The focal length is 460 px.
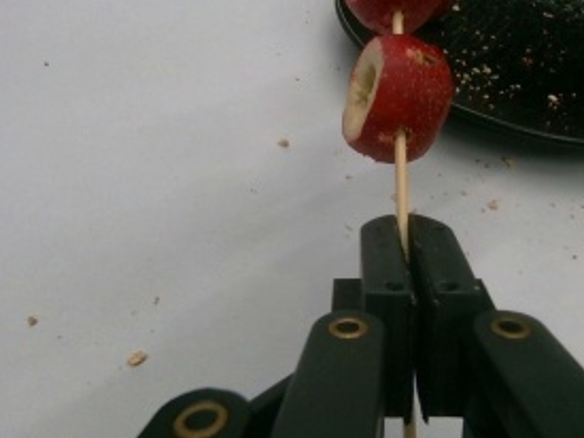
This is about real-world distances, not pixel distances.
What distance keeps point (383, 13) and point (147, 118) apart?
4.98 inches

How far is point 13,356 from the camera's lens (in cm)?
14.0

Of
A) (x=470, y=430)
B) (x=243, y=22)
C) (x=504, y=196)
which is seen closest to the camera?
(x=470, y=430)

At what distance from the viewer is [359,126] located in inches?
4.04

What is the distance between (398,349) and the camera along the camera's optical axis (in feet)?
0.250

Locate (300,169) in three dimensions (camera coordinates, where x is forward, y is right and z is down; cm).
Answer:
(18.8, 0.4, -2.0)

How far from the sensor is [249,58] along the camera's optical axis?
23.9 centimetres

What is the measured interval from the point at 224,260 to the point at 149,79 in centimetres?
11.2

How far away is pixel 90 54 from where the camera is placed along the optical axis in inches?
9.42

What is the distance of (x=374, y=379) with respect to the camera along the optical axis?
5.9cm

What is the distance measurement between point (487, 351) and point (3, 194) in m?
0.177

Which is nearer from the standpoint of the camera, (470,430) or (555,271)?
(470,430)

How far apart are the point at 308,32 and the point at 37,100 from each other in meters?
0.135

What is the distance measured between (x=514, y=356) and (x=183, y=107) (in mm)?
185

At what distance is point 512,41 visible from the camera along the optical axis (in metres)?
0.241

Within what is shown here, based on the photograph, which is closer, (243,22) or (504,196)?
(504,196)

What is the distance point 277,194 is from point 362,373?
0.124 meters

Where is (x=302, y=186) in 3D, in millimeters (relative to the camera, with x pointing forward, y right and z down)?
(182, 5, -13)

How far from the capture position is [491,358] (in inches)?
2.37

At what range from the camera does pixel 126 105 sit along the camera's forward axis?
0.214 m

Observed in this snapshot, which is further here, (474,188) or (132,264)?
(474,188)

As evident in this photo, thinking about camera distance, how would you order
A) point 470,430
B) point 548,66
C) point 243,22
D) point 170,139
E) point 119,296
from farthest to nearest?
point 243,22 → point 548,66 → point 170,139 → point 119,296 → point 470,430

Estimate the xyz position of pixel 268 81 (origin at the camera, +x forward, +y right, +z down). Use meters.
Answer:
(0.226, -0.010, -0.066)
